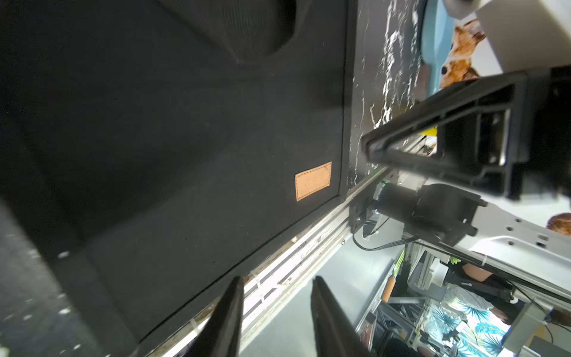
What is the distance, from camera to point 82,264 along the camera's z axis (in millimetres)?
122

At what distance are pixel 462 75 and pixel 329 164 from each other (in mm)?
482

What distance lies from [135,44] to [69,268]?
0.128 m

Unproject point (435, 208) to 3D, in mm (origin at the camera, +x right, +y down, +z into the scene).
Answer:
(248, 52, 317)

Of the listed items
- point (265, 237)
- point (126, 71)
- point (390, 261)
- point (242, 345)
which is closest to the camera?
point (126, 71)

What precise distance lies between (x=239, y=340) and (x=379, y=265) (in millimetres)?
636

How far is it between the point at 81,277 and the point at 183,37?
15.2 centimetres

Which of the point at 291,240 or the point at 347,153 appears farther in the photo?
the point at 347,153

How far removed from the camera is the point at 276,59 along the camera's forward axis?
6.66 inches

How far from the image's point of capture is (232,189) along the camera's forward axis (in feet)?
0.577

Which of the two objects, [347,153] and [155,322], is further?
[347,153]

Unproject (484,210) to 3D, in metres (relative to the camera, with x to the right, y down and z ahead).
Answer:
(0.299, 0.050, 0.289)

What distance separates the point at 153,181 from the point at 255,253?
0.431 ft

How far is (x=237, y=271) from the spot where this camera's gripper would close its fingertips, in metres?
0.131

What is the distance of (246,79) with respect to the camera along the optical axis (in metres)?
0.156

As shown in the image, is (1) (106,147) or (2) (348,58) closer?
(1) (106,147)

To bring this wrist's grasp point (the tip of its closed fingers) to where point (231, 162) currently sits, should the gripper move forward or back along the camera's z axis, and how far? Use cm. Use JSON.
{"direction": "forward", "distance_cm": 7.3}

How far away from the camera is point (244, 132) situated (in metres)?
0.169

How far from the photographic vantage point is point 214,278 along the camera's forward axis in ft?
0.635

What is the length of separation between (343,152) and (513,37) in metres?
0.187

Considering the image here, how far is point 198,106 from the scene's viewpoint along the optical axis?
0.139m

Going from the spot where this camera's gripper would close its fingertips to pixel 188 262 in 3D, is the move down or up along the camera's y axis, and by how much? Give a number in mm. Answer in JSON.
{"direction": "down", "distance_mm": 19}

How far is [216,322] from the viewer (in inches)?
2.61

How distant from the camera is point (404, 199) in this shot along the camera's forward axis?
0.365 m

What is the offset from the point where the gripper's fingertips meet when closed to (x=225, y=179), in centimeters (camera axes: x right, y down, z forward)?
(-4.5, -4.6, 7.4)

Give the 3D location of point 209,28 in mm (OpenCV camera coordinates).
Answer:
(-45, -89, 130)

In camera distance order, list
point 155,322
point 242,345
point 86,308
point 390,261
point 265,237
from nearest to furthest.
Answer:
point 86,308, point 155,322, point 265,237, point 242,345, point 390,261
